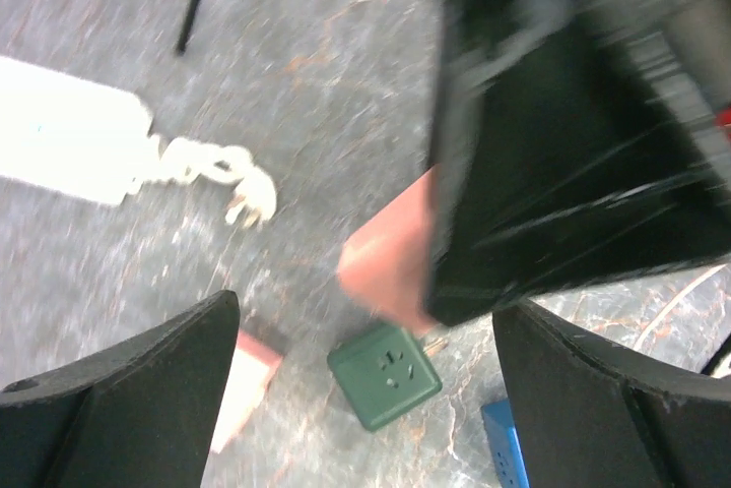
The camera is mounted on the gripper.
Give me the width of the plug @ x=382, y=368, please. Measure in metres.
About 0.056m, judging by the image.
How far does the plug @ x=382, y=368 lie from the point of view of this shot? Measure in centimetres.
Its depth is about 27.5cm.
